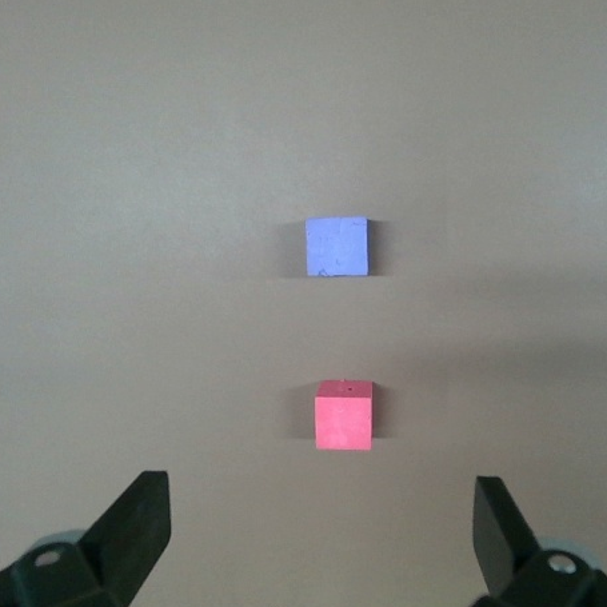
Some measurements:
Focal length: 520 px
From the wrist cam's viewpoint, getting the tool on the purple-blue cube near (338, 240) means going up.
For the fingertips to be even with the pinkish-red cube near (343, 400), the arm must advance 38.2 cm.
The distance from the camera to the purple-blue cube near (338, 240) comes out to 52.4 cm.
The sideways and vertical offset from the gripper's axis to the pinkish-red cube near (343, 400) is 0.3 cm to the left and 6.8 cm down.
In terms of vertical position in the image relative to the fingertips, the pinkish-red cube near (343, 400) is further up.
